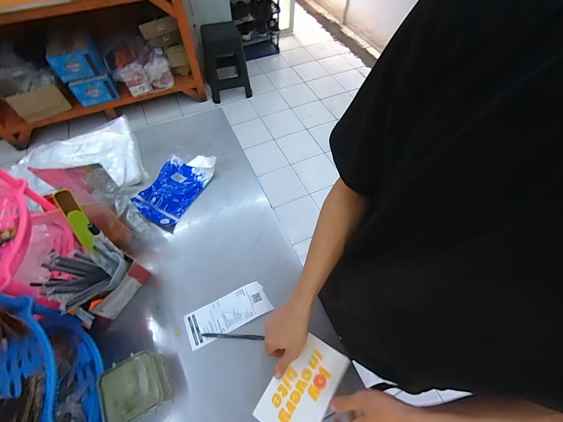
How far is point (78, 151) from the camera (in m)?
0.775
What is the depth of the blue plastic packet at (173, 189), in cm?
77.6
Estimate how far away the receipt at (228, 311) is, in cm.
60.4
